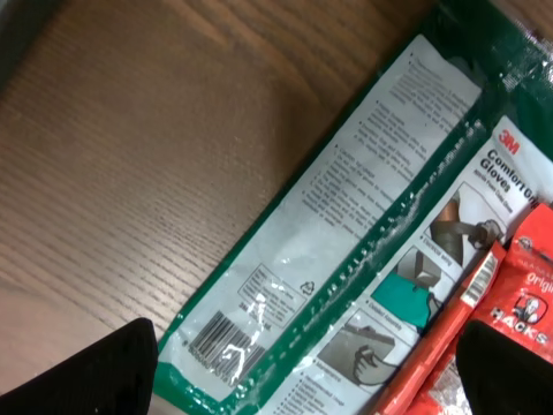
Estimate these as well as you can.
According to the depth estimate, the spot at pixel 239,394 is 22.2 centimetres from the camera.
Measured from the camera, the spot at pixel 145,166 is 22.3 centimetres away.
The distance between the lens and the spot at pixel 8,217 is 22.6 centimetres.
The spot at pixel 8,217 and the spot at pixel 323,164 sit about 18.4 centimetres from each other.
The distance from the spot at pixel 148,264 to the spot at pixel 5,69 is 12.8 centimetres.
